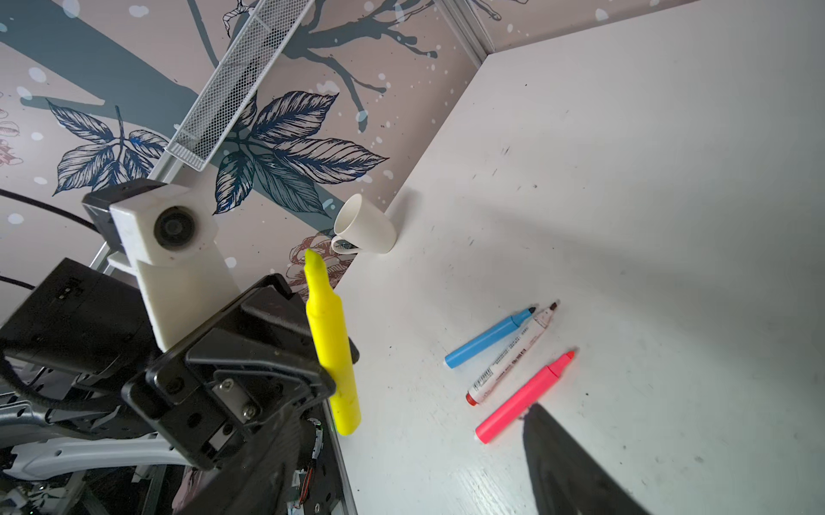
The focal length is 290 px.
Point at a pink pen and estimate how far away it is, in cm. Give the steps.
Location: (528, 394)
Edges: (479, 439), (575, 352)
Apparent size = sqrt((575 - 479)**2 + (439 - 352)**2) = 130 px
True size ~ 12.0 cm
Depth = focal length * true size / apparent size = 290 * 12.0 / 130 = 26.8 cm
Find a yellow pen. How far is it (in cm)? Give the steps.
Location: (325, 308)
Edges: (315, 344), (348, 338)
Apparent size = sqrt((348 - 315)**2 + (344 - 338)**2) = 34 px
True size ~ 1.4 cm
Depth = focal length * true size / apparent size = 290 * 1.4 / 34 = 11.9 cm
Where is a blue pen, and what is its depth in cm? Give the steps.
Location: (511, 322)
Edges: (447, 364), (535, 309)
Apparent size = sqrt((535 - 447)**2 + (364 - 309)**2) = 104 px
True size ~ 11.7 cm
Depth = focal length * true size / apparent size = 290 * 11.7 / 104 = 32.6 cm
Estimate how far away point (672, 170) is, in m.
0.28
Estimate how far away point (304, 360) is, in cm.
13.9
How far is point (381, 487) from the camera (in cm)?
35.1
